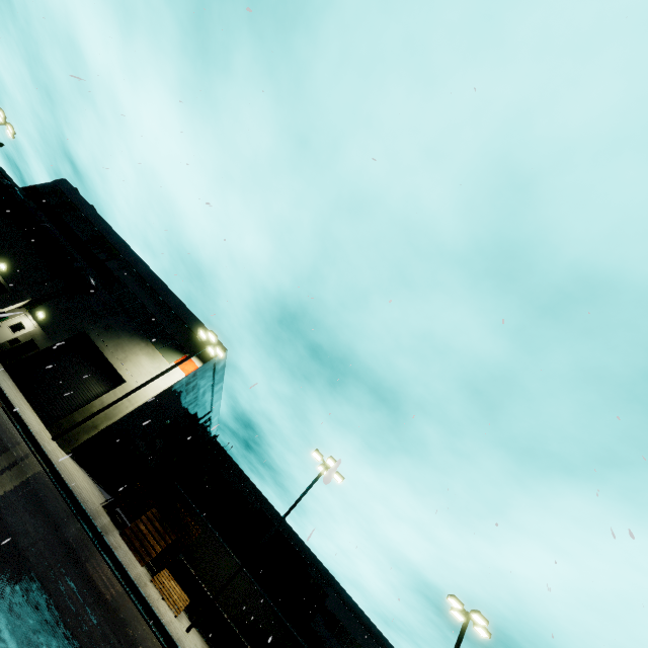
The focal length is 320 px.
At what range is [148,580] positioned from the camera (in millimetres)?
14242

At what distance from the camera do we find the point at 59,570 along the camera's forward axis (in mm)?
6953

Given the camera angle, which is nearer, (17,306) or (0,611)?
(0,611)

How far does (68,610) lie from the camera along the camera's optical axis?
607 cm

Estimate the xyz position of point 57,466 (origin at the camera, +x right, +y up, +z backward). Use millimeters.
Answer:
(-10711, -5711, -13008)

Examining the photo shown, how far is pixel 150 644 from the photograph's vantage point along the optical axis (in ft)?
30.6

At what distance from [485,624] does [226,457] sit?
31.4m

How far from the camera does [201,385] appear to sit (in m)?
26.2

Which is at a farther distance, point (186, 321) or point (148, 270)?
point (148, 270)

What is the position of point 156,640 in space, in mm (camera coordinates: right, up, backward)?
(-5285, -9979, -10219)

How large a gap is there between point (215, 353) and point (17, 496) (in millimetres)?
15722

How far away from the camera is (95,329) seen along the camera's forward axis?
22.6m

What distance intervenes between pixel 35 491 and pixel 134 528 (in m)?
8.63

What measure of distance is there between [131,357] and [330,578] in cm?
3285

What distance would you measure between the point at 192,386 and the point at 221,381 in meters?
3.31

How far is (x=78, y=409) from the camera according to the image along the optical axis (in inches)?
765

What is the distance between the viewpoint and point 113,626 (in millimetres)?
7668

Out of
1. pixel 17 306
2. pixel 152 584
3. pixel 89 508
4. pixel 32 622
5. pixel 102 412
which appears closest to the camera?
pixel 32 622

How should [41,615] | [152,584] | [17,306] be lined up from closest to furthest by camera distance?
[41,615], [152,584], [17,306]

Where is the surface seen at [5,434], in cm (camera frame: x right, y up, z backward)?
(-1034, -360, -1052)

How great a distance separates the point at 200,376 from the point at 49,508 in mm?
15646

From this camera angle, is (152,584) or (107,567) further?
(152,584)

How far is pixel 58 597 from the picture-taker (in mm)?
6035
